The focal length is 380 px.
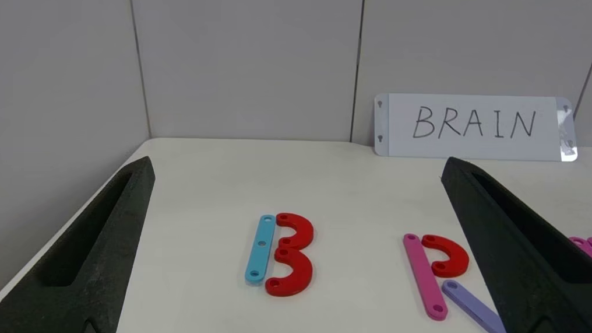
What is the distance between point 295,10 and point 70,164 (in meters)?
0.435

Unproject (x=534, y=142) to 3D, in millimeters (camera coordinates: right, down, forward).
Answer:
(414, -41, 682)

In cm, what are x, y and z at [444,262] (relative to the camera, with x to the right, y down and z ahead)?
(15.7, 10.3, 40.7)

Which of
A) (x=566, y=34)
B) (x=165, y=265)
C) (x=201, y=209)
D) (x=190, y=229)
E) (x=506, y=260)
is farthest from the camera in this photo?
(x=566, y=34)

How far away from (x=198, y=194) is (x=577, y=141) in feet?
2.273

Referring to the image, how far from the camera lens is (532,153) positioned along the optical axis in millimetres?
677

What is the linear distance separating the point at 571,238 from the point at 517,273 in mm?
448

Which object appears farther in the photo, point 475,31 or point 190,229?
point 475,31

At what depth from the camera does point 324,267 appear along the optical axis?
403 millimetres

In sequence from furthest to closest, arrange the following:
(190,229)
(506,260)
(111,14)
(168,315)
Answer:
(111,14), (190,229), (168,315), (506,260)

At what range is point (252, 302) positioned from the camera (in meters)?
0.355

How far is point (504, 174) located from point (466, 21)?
25.8 cm

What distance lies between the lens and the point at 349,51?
67.1 centimetres

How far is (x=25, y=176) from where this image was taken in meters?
0.450

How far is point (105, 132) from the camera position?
1.994ft

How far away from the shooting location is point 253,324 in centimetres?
33.2

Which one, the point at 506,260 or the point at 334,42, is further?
the point at 334,42

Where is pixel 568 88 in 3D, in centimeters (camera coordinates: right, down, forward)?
(47.5, -13.6, 69.2)

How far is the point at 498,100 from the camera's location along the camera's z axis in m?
0.698

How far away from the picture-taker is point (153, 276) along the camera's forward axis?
38.5 cm

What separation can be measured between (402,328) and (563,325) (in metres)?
0.286

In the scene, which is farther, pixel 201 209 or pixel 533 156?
pixel 533 156

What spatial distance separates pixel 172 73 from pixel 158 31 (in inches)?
3.00
